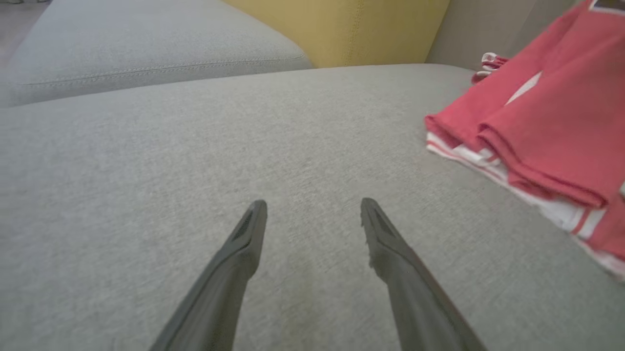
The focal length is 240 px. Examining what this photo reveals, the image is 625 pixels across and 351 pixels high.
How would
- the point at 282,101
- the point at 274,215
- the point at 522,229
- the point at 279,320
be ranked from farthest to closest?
the point at 282,101 > the point at 522,229 > the point at 274,215 > the point at 279,320

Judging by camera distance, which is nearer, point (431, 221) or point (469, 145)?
point (431, 221)

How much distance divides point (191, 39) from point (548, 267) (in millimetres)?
591

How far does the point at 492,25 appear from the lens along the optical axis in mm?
520

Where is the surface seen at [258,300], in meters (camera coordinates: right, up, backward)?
(-0.024, -0.051, -0.105)

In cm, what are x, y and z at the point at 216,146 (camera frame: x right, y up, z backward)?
(-7.0, 3.0, -17.4)

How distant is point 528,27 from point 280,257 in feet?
2.35

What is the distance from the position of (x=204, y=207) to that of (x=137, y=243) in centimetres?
3.5

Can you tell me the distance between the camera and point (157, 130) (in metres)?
0.18

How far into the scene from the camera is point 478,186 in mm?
185

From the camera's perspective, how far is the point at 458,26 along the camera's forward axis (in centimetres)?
57.5

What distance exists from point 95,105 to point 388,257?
0.27 meters

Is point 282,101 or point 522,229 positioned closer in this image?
point 522,229

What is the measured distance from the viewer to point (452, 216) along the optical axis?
15.8 centimetres

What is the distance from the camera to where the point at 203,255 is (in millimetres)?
115

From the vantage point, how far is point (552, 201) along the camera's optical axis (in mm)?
175

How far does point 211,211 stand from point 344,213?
77 millimetres

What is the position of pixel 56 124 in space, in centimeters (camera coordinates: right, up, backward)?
(-20.0, 4.9, -17.7)

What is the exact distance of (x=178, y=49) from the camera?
420 millimetres

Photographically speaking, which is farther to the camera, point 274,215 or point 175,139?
point 175,139

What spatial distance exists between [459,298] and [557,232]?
0.12 metres

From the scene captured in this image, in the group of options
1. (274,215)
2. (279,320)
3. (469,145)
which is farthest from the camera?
(469,145)

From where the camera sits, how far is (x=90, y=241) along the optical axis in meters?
0.11
